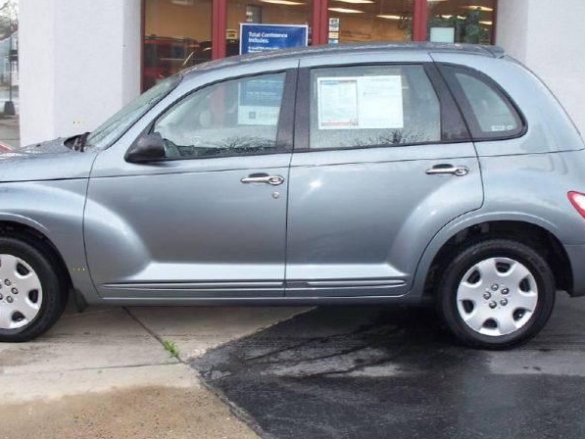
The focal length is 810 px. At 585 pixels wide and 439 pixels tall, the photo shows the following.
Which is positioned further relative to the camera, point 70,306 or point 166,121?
point 70,306

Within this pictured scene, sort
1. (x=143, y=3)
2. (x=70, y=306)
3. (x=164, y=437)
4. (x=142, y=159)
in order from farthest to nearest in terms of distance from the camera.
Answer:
1. (x=143, y=3)
2. (x=70, y=306)
3. (x=142, y=159)
4. (x=164, y=437)

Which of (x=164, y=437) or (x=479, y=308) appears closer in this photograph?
(x=164, y=437)

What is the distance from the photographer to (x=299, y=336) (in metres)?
5.33

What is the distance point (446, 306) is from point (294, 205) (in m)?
1.11

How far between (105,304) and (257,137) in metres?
1.39

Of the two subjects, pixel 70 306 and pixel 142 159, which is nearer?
pixel 142 159

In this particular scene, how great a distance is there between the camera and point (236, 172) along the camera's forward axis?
4.82 metres

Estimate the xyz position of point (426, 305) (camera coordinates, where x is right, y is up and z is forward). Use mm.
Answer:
(848, -542, 5163)

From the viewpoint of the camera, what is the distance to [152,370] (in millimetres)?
4678

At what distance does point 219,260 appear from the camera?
4900 millimetres

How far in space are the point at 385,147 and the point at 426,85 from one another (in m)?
0.47

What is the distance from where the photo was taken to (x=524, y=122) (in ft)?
16.2

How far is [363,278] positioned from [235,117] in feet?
4.11

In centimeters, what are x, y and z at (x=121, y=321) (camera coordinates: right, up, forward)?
(-119, -71, 559)

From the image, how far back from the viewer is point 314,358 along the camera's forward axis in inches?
194

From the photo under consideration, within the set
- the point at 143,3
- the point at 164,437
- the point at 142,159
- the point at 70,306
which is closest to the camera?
the point at 164,437

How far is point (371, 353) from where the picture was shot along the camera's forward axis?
16.6 feet

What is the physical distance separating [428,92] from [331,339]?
168cm

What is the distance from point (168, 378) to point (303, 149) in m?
1.55

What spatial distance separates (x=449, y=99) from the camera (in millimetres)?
4939

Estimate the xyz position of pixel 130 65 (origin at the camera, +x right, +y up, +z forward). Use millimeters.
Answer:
(-1696, 1619, 8479)

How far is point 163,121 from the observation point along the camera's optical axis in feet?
16.2
